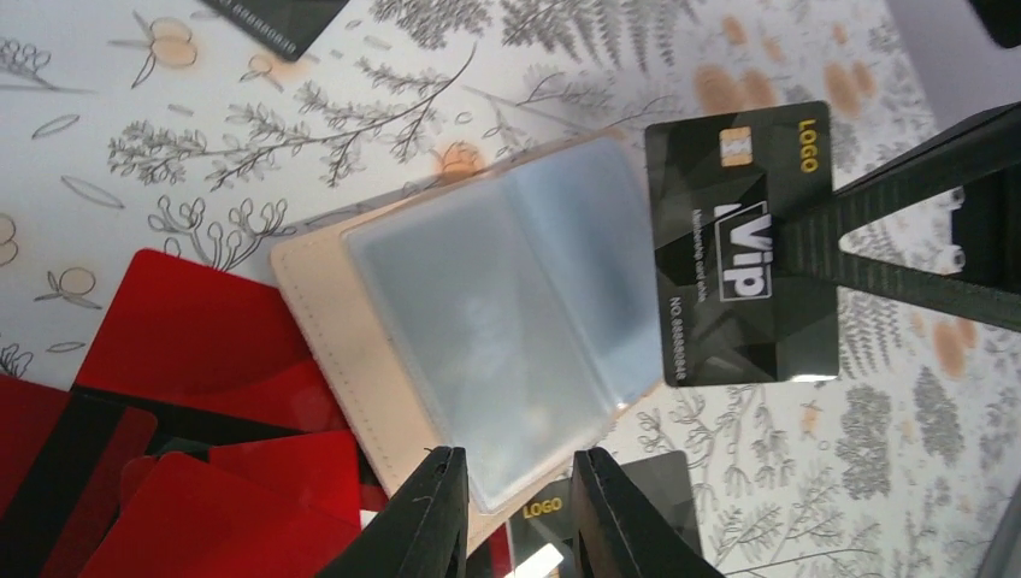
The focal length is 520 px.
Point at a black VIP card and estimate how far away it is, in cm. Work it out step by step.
Location: (738, 165)
Endpoints: (736, 113), (750, 382)
Size in the image = sqrt((750 - 736)^2 + (382 - 113)^2) = 269 px
Real size: about 8.3 cm
Distance = focal length * real size / size in the image = 520 * 8.3 / 269 = 16.0 cm
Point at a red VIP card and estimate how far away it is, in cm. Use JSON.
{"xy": [72, 436], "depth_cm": 11.8}
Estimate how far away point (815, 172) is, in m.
0.15
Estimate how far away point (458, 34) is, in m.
0.20
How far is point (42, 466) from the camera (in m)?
0.11
